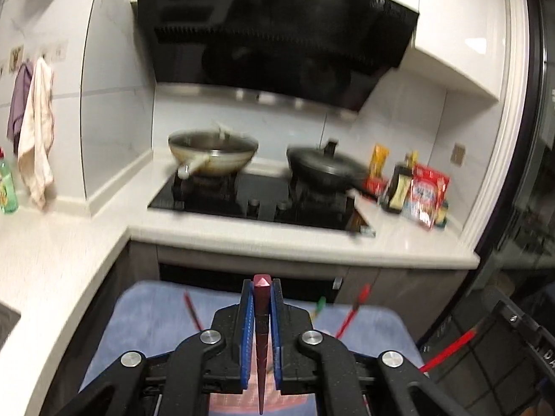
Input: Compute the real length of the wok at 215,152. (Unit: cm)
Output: about 29.3 cm
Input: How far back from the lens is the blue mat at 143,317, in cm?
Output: about 47.8 cm
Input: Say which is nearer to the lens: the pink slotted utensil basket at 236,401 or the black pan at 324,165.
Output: the pink slotted utensil basket
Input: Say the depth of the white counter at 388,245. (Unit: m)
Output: about 0.797 m
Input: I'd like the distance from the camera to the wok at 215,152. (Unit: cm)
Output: about 77.7 cm
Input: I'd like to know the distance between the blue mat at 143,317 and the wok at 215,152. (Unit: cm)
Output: about 51.9 cm
